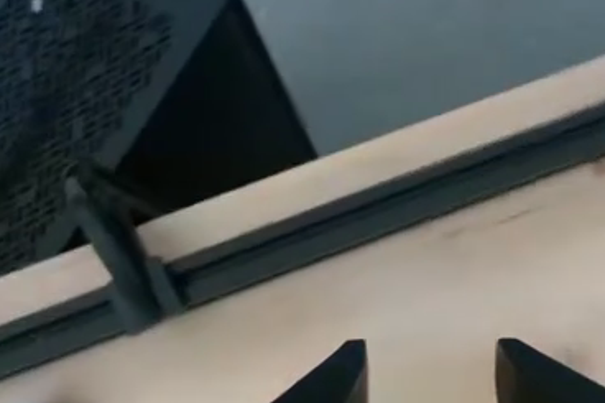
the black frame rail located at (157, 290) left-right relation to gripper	Left.
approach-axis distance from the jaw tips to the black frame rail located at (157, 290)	11.2 cm.
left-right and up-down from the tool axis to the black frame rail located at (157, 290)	10.6 cm to the left, 2.9 cm down.
